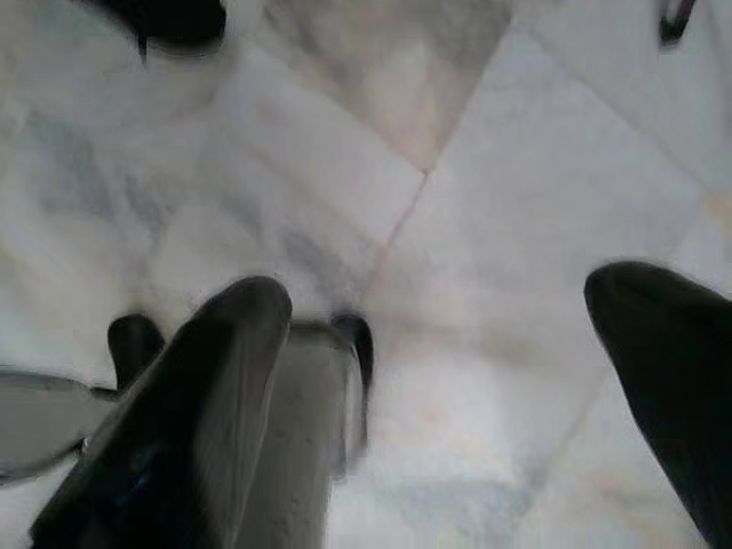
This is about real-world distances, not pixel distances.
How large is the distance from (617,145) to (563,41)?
15.3 centimetres

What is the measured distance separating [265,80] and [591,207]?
0.46 meters

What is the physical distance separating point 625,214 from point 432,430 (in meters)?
0.38

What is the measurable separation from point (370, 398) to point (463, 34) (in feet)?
1.63

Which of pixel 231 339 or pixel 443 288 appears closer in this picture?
pixel 231 339

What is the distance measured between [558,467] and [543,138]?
434mm

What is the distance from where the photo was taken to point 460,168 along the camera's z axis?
1.978ft

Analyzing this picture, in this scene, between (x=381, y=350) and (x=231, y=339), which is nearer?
(x=231, y=339)

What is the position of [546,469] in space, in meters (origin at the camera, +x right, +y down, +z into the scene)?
(0.238, 0.264, 0.609)

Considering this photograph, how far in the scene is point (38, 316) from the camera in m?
0.64

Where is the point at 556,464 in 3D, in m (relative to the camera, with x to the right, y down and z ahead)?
(0.251, 0.257, 0.607)

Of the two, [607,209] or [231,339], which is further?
[607,209]

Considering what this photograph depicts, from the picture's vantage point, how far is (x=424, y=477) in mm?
617

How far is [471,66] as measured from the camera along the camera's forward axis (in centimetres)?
60.0

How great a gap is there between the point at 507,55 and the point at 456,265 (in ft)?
0.93

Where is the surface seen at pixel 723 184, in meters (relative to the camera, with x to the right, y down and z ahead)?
(0.462, -0.113, 0.591)

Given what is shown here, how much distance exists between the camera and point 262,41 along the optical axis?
61.4cm

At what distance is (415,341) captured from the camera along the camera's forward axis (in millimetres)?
611

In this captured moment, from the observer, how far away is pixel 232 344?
2.77 inches

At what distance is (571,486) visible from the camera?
0.61 meters

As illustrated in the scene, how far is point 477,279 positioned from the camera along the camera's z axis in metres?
0.60
